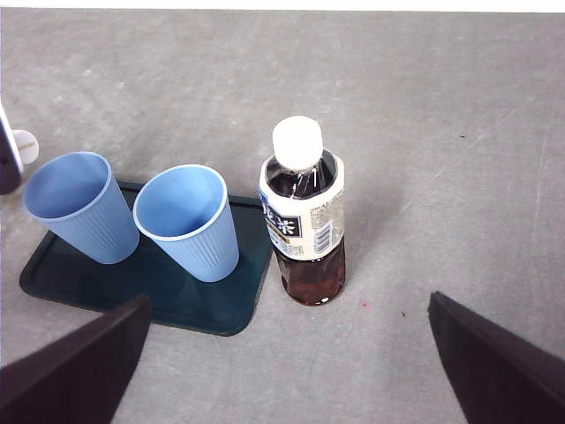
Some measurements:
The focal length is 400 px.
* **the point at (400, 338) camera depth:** 370 millimeters
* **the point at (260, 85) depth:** 600 millimeters
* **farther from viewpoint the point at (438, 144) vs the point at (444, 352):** the point at (438, 144)
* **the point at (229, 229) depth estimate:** 375 millimeters
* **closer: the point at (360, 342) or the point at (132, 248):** the point at (360, 342)
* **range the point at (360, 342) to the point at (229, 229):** 161 millimeters
